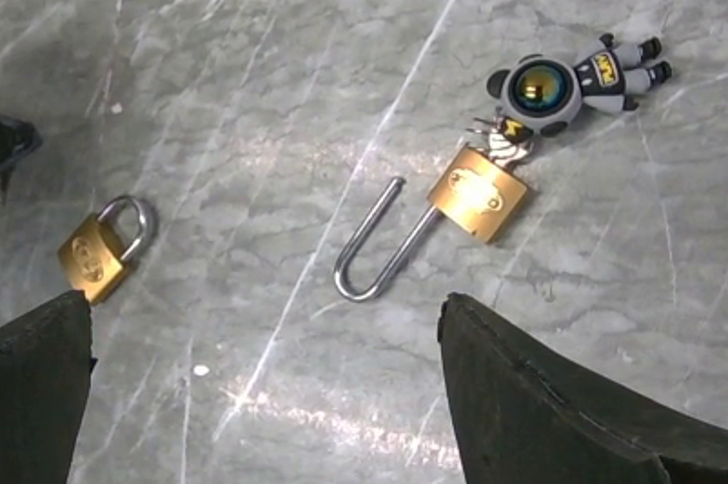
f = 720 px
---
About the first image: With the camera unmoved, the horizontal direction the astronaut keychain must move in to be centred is left.
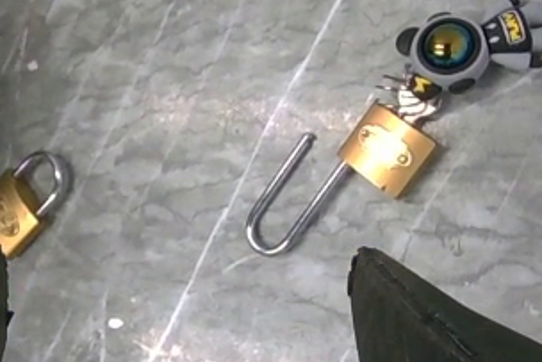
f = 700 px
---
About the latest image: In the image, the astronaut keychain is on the right.
